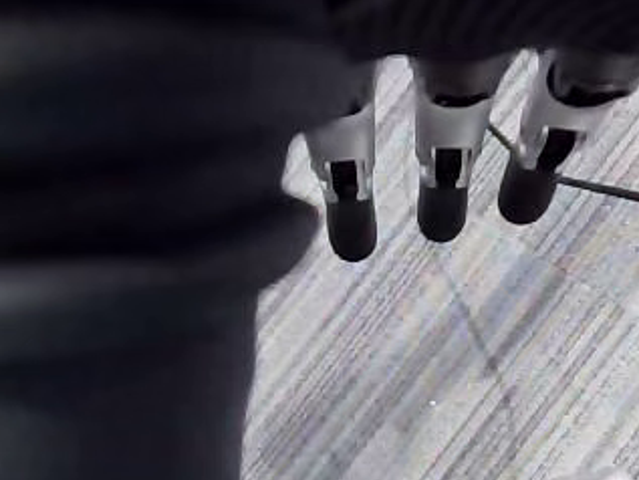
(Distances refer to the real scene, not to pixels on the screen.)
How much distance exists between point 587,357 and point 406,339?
0.189m

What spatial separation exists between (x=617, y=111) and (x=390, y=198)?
263 mm

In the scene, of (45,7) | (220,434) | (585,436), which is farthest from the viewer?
(585,436)

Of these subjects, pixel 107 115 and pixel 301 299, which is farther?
pixel 301 299

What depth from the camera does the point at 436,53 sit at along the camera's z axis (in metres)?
0.078

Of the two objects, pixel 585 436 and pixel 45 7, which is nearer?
pixel 45 7

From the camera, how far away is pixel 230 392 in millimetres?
71

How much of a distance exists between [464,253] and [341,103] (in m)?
0.621

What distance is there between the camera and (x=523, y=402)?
23.21 inches

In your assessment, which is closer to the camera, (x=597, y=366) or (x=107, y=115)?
(x=107, y=115)

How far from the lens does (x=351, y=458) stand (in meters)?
0.619

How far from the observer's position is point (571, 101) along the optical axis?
127mm

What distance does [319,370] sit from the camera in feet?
2.204

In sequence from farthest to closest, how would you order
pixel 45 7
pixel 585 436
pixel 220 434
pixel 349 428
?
1. pixel 349 428
2. pixel 585 436
3. pixel 220 434
4. pixel 45 7

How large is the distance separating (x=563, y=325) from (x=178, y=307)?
612mm

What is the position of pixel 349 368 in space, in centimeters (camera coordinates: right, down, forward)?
(3.3, 14.1, 66.2)

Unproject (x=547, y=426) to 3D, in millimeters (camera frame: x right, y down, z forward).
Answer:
(228, 184, 573)

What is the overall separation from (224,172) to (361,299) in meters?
0.634

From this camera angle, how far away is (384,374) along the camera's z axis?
0.646 m

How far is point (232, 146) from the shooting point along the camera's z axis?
0.203 feet

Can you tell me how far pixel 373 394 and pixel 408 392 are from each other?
0.038 m

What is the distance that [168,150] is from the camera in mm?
59

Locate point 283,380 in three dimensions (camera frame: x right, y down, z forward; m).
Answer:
(-0.042, 0.159, 0.681)
